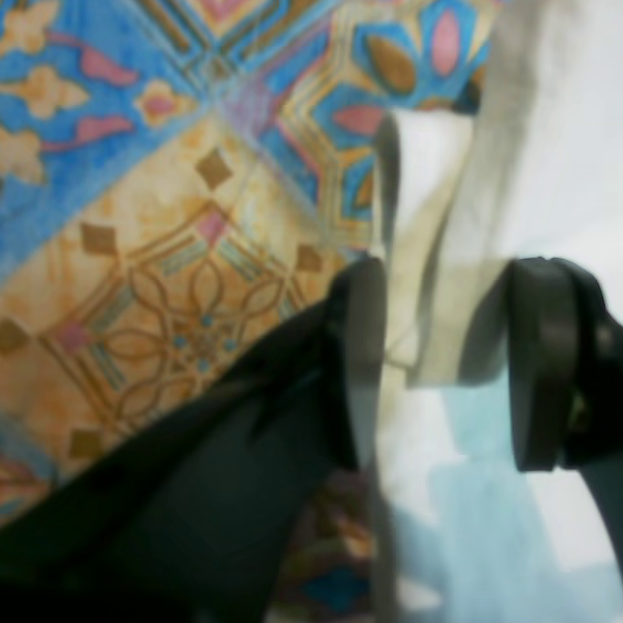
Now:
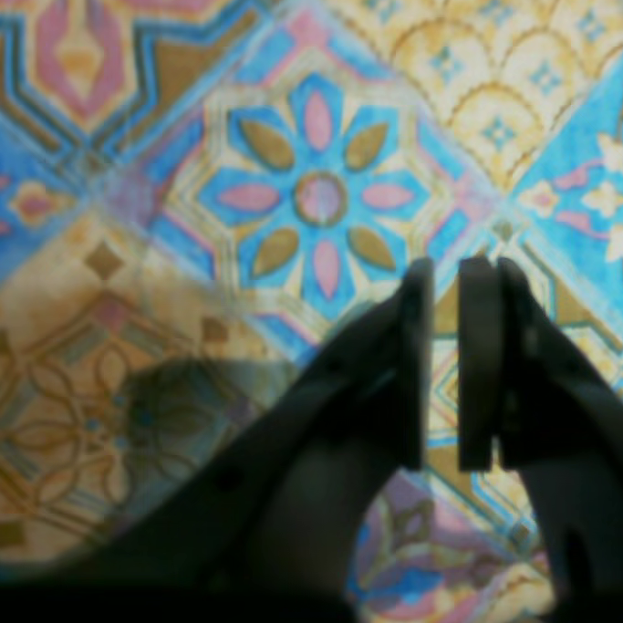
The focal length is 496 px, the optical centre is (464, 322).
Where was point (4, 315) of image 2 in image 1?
[115, 214]
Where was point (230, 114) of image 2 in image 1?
[357, 28]
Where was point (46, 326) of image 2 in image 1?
[150, 231]
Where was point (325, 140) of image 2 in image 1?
[450, 66]
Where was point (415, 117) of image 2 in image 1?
hidden
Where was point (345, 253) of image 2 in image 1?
hidden
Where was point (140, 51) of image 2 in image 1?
out of view
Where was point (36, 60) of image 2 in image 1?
out of view
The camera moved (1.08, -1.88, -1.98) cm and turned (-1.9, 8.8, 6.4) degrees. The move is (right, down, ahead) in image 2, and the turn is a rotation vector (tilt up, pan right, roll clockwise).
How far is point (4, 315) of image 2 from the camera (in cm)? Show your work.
In image 1: (115, 214)
Lens distortion: too large to triangulate
Depth ~ 13.2 cm
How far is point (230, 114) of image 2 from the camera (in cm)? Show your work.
In image 1: (357, 28)
Lens distortion: small
Corrected for the turn = (357, 28) rotated by (1.9, -8.8, -6.4) degrees = (234, 8)
Shift in y = 8 - 114 = -106 px
Pixels from centre = 8 - 322 = -314 px
Depth = (focal length * move down - pixels from centre * move ahead) / shift = (496 * (-1.88) - (-314) * (-1.98)) / (-106) = (-932.48 - 621.72) / (-106) = -1554.2 / (-106) = 14.7 cm
